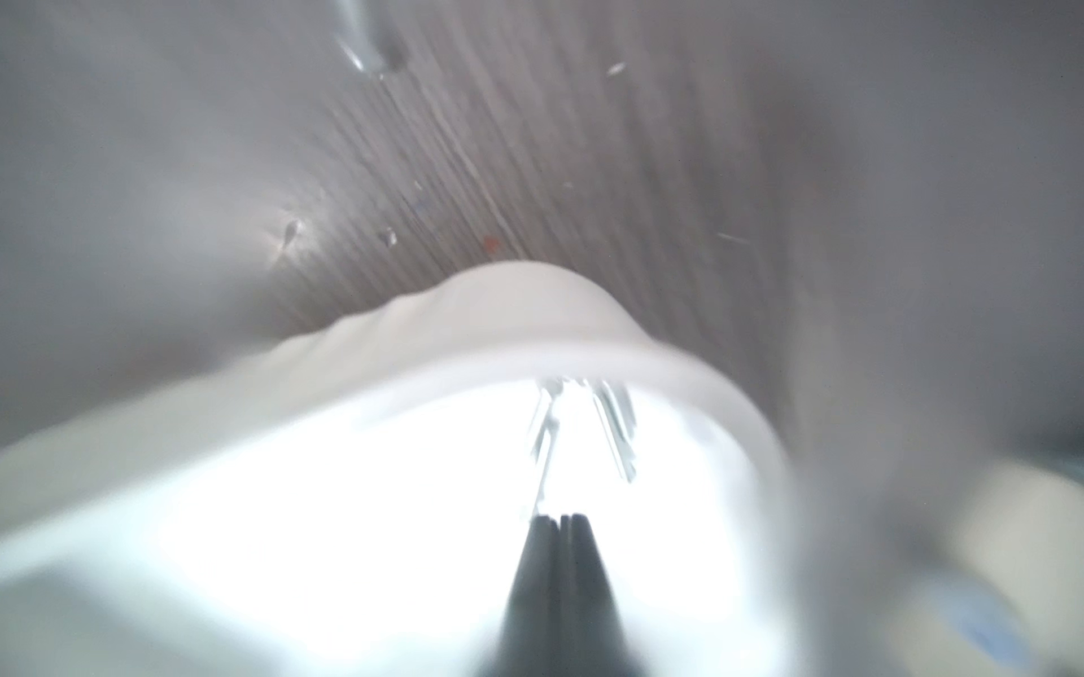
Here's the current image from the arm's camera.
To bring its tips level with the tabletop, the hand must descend 0.044 meters.
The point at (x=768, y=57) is 0.000 meters above the tabletop.
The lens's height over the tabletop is 0.103 meters.
